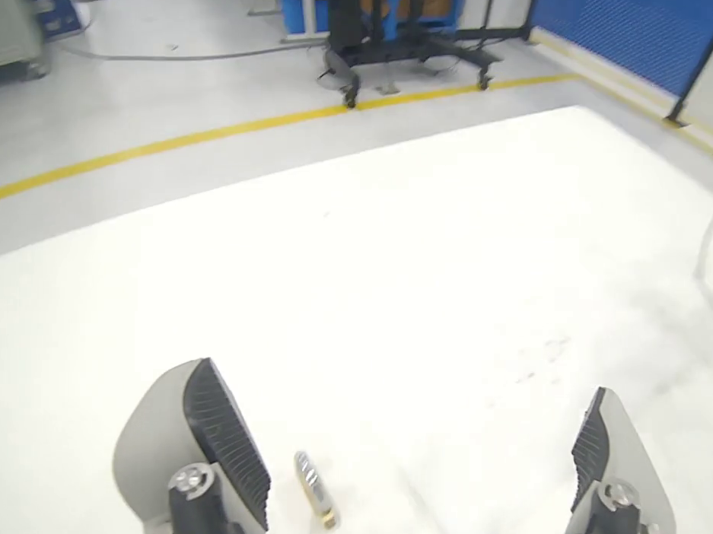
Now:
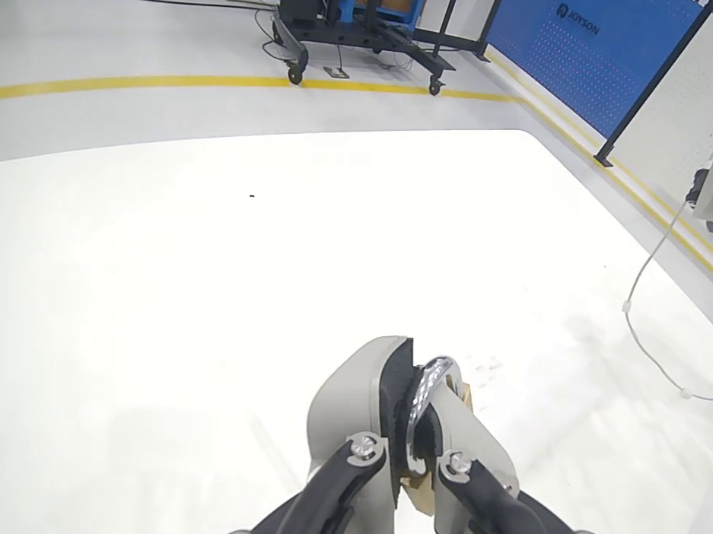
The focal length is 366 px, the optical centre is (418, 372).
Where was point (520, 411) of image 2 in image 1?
[588, 387]
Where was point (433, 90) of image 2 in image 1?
[482, 86]
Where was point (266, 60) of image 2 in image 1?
[322, 92]
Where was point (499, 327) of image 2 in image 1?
[561, 307]
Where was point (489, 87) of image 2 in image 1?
[540, 70]
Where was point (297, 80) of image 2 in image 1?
[352, 104]
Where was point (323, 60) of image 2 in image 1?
[374, 80]
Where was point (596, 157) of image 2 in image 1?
[667, 119]
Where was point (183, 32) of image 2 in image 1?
[247, 81]
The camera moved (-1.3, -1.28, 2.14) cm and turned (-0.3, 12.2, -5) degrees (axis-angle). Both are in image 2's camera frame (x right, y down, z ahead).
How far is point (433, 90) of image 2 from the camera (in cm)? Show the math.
In image 1: (482, 86)
Lens distortion: too large to triangulate
Depth ~ 231.8 cm
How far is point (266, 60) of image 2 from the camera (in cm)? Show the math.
In image 1: (322, 92)
Lens distortion: too large to triangulate
Depth ~ 185.1 cm
